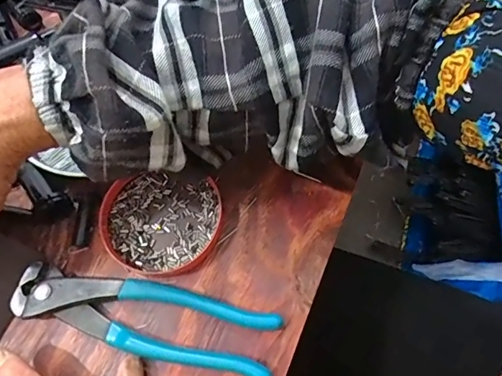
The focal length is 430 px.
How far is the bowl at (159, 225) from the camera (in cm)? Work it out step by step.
Edges: (98, 225), (221, 225)
True span ≈ 8.5 cm
Span in pixels = 221 - 98 = 123 px
Distance = focal length * true span / span in pixels = 430 * 8.5 / 123 = 29.7 cm
